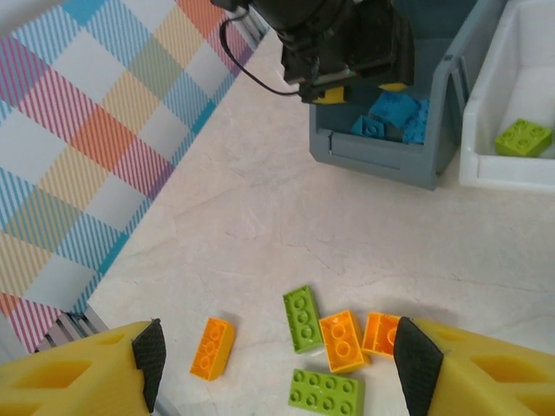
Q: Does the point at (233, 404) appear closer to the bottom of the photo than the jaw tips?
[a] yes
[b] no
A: [a]
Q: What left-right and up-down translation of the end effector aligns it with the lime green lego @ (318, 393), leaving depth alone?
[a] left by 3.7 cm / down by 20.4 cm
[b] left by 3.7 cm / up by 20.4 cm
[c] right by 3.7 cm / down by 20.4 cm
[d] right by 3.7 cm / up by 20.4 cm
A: [c]
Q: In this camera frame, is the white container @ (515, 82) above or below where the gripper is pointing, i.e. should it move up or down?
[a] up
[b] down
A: [a]
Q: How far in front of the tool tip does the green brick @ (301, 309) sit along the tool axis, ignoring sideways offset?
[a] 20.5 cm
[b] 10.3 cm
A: [a]
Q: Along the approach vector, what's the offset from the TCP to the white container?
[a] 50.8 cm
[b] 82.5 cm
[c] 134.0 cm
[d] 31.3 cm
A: [d]
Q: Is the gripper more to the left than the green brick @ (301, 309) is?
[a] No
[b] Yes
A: [b]
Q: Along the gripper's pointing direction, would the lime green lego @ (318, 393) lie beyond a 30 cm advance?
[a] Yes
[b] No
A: [b]
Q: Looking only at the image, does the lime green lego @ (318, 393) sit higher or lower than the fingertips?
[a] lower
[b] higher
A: [a]
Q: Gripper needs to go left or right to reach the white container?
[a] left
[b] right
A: [b]
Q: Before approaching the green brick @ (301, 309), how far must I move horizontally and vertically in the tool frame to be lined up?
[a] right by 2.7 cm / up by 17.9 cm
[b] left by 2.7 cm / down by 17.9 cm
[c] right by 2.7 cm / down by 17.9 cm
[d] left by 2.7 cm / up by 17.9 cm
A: [c]
